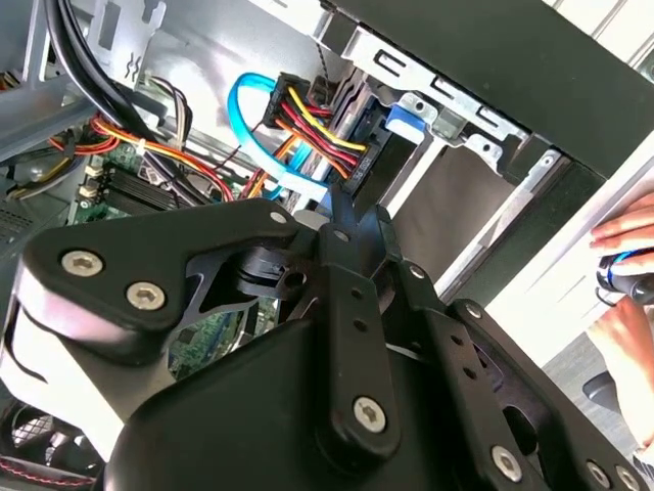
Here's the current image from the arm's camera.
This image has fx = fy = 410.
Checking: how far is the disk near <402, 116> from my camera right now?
About 6.6 inches from the camera.

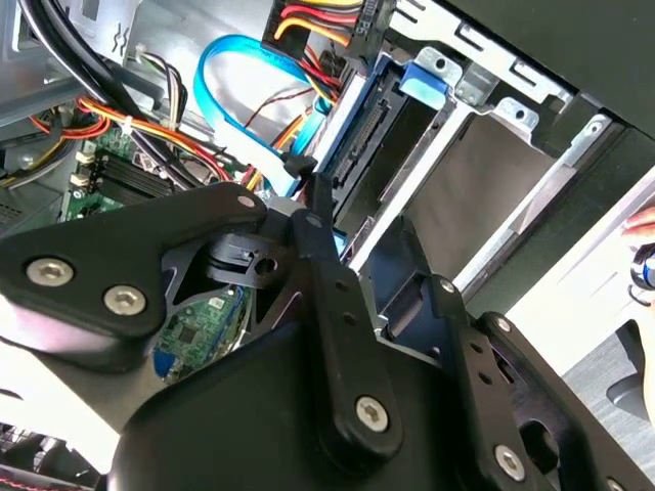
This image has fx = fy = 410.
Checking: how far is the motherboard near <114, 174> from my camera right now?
About 12.3 inches from the camera.

